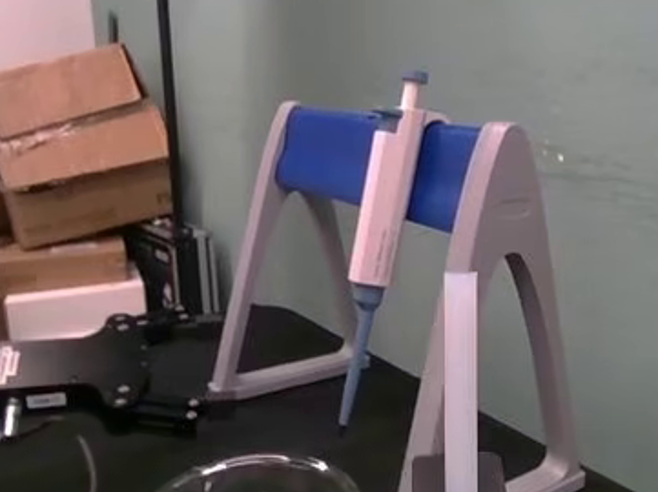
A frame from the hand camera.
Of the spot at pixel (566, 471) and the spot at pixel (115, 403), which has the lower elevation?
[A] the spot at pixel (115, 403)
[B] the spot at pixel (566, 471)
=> [B]
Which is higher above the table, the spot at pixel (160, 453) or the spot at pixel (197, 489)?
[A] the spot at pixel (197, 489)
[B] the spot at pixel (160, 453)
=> [A]
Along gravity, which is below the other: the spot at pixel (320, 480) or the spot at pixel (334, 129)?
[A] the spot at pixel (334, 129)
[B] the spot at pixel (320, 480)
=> [B]
